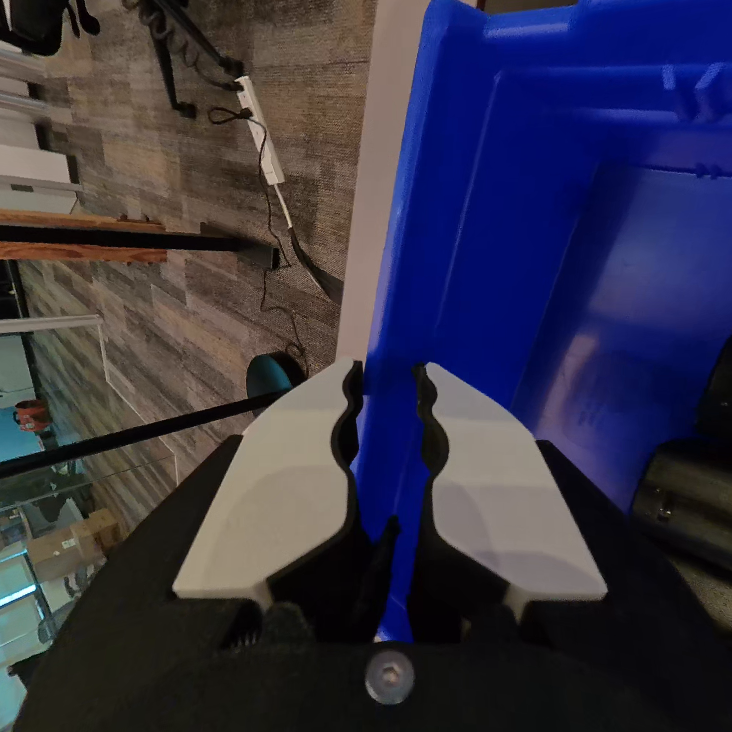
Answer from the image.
Operator: Camera-wise, the surface at (505,252) or the surface at (319,513), which is closer?
Robot: The surface at (319,513).
Operator: From this vantage point, how far off is the surface at (203,98)? Give it in cm.
Robot: 175.8 centimetres.
Operator: Which lies at the greater depth: the surface at (631,57) or the surface at (256,192)?
Robot: The surface at (256,192).
Operator: The surface at (714,430): less than 28 centimetres from camera? Reply YES or NO.
Robot: YES.
Operator: What's the camera's distance to the surface at (536,488)? Give it in cm.
Robot: 7.6 centimetres.
